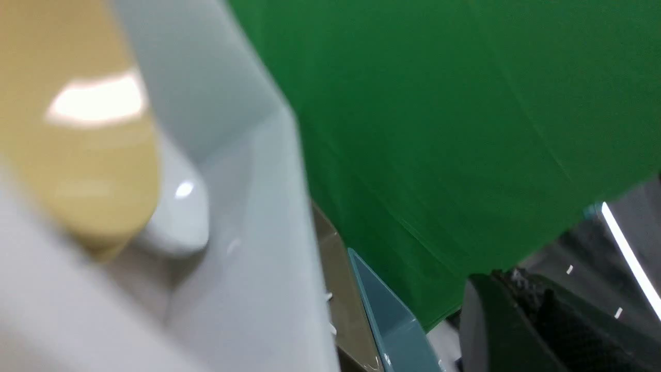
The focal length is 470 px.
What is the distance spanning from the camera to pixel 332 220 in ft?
2.52

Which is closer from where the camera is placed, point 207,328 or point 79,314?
point 79,314

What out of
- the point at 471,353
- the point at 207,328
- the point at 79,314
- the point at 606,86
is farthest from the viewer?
the point at 606,86

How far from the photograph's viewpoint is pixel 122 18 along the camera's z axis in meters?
0.55

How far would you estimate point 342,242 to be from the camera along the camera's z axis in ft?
2.46

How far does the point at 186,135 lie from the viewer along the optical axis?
62.2 cm

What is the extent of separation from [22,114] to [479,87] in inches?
22.71

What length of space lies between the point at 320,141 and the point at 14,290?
57.3 centimetres

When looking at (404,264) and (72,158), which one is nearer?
(72,158)

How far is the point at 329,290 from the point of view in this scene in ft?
2.21

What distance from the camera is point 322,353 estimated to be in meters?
0.29

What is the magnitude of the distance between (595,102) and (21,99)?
738mm

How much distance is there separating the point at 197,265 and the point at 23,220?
31.2 cm

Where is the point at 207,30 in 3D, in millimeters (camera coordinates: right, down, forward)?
(-151, -196, 569)

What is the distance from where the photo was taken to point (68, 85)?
323 millimetres

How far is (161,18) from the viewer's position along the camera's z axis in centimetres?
55.3

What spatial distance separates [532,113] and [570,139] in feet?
0.29

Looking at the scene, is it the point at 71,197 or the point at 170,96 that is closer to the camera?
the point at 71,197

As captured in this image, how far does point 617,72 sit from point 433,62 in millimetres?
285

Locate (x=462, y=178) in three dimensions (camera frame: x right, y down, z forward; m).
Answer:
(0.213, -0.022, 0.763)

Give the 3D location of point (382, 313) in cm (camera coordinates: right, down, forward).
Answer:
(9.0, 22.1, 84.5)

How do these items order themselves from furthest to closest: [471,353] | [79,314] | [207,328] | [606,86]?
[606,86], [207,328], [79,314], [471,353]

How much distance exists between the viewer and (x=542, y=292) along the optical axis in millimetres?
103
